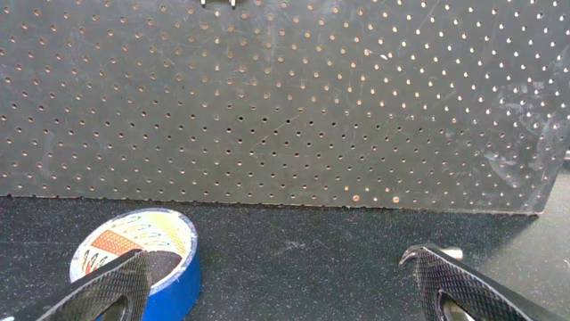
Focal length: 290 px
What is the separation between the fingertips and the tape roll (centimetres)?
About 20.9 centimeters
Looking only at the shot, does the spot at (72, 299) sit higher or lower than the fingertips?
Lower
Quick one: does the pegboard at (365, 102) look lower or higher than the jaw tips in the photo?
Higher
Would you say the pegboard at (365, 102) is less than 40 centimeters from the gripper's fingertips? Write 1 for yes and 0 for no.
1
